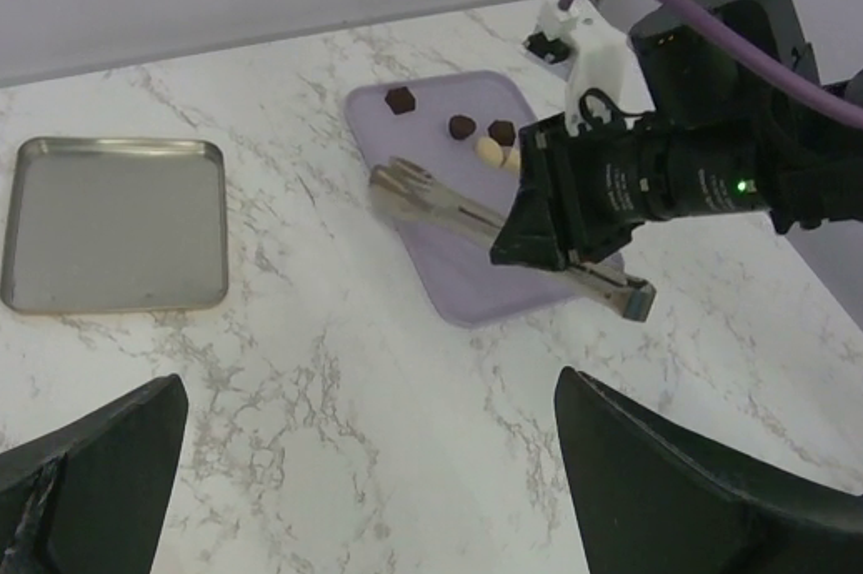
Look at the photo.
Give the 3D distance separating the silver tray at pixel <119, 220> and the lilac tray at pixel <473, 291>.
Roughly 13.3 inches.
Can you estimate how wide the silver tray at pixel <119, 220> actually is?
Roughly 7.4 inches.
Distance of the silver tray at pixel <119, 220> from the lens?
Roughly 23.4 inches.
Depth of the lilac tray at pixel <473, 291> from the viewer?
Roughly 24.9 inches.
